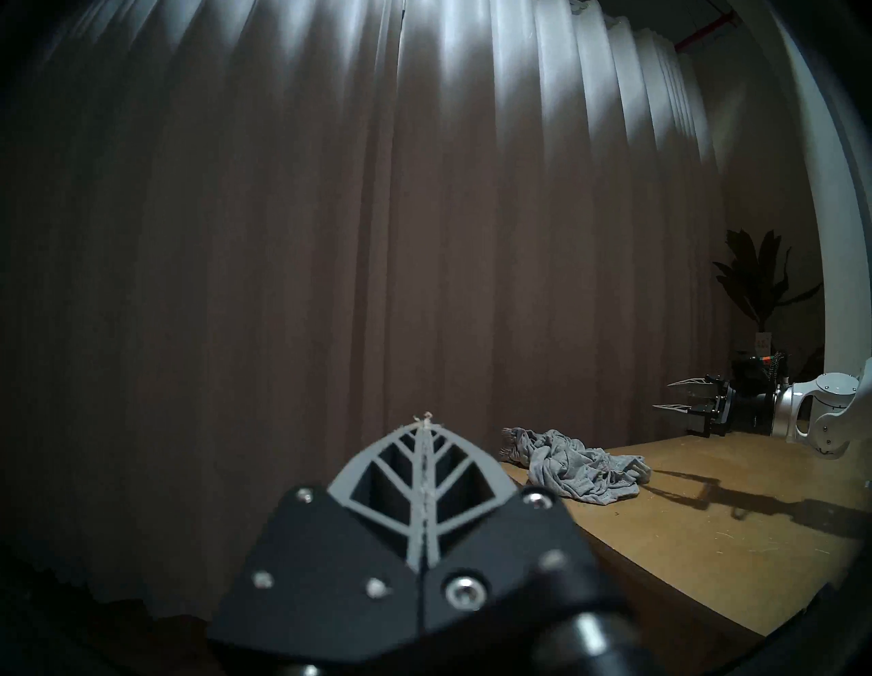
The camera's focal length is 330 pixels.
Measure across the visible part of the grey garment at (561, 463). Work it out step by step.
Actual size ≈ 22.4 cm
Opposite edges: (504, 446), (638, 487)
Size in the image = sqrt((638 - 504)^2 + (487 - 446)^2) = 140 px
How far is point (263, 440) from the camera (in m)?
0.951
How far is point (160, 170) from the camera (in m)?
0.851
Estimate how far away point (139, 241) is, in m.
0.837
